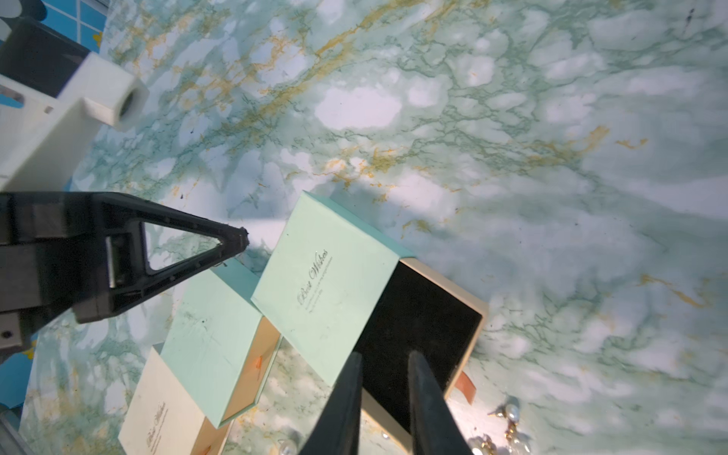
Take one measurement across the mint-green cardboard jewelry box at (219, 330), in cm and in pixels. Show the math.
True size ≈ 10.6 cm
Opposite edges: (187, 287), (262, 387)
Apparent size = √((262 − 187)² + (387 − 287)²) = 125 px
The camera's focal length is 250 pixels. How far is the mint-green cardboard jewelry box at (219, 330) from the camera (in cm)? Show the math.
Distance = focal length × true size / apparent size = 250 × 10.6 / 125 = 21.2 cm
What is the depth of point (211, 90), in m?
0.309
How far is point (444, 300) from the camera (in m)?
0.144
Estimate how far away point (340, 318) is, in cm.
16.5
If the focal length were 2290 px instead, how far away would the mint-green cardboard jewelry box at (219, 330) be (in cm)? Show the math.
Distance = focal length × true size / apparent size = 2290 × 10.6 / 125 = 194.2 cm
